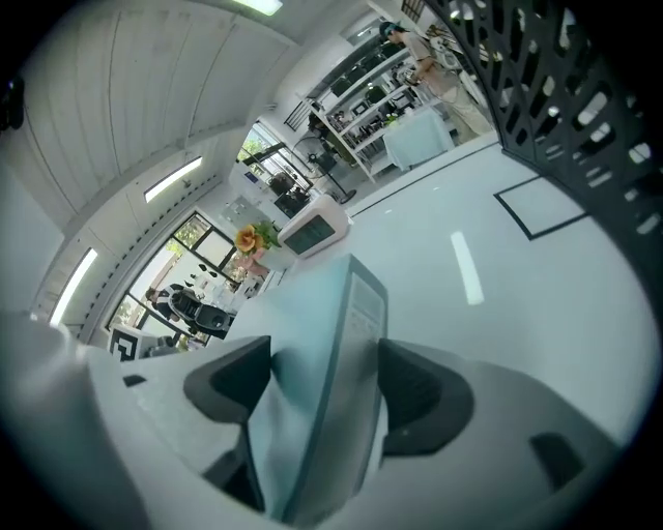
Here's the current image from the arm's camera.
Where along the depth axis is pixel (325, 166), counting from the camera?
Around 2.86 m.
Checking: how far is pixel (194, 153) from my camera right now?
Around 2.08 m.
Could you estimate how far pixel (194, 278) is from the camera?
Around 3.04 m.
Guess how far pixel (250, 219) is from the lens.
Around 3.86 m.
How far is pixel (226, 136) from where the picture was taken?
Around 2.50 m.
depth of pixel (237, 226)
Around 3.61 m.
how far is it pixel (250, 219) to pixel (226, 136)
Around 2.11 m.
